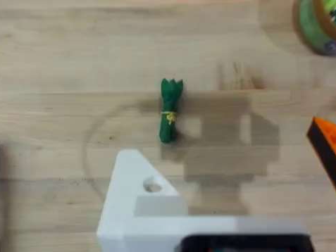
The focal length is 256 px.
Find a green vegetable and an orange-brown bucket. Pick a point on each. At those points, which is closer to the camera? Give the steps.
Green vegetable: at (168, 111), depth ≈ 40.8 cm
Orange-brown bucket: at (335, 27), depth ≈ 34.3 cm
Depths: 34.3 < 40.8
Closer: orange-brown bucket
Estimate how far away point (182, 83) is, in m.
0.42
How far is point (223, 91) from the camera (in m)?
0.43
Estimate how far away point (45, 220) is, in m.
0.41
